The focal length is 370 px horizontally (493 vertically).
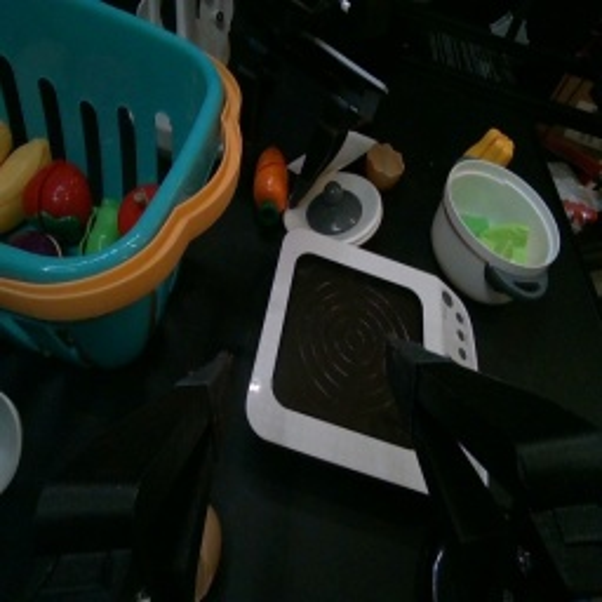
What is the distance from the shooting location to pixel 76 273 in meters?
0.154

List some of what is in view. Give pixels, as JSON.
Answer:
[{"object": "carrot", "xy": [273, 177]}, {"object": "scale", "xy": [353, 342]}]
